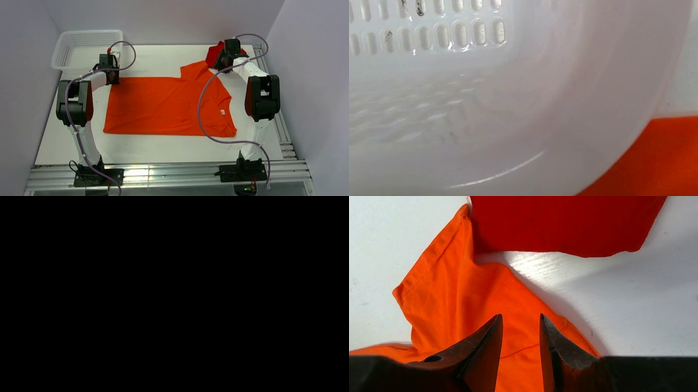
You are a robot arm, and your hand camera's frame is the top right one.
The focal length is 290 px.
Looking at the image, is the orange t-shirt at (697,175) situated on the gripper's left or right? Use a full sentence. From the hand's current position, the orange t-shirt at (697,175) is to the right.
